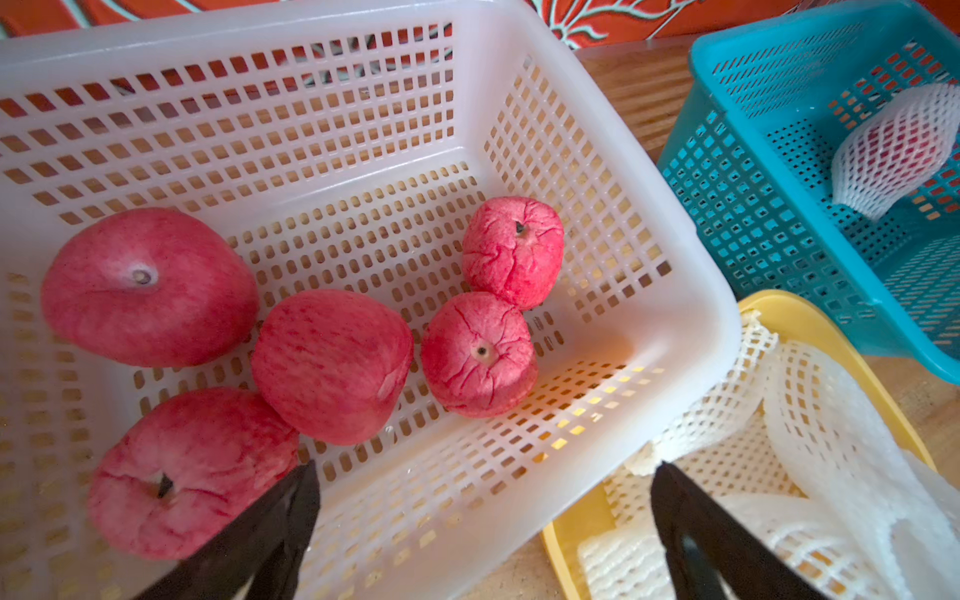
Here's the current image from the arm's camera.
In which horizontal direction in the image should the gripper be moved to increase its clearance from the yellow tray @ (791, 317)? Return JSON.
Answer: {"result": "left"}
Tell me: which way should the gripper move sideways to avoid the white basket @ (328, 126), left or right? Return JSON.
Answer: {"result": "right"}
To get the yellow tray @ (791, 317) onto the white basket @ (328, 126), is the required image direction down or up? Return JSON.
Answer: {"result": "up"}
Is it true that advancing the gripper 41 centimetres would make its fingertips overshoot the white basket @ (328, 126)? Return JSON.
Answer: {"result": true}
